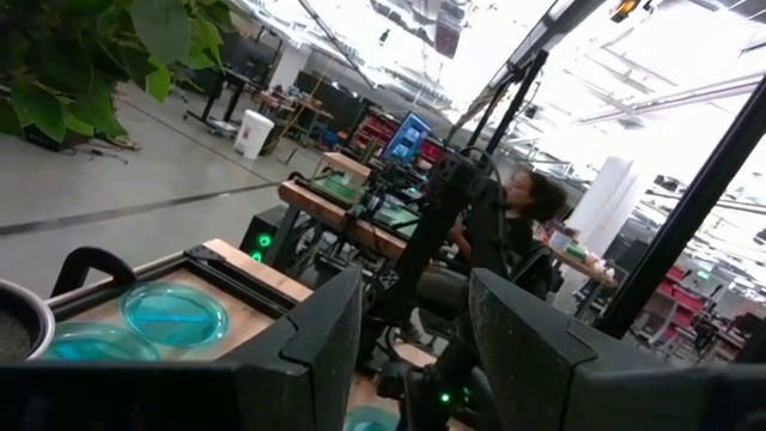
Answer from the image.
For a straight-on approach to the pot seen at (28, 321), what lateral and vertical repositioning does the gripper need first in inches? Positive means right and down.
Answer:
(-12.0, +5.2)
How far ahead of the fingertips is the pot, measured along the gripper's pointing direction in inches?
Answer:
6.7
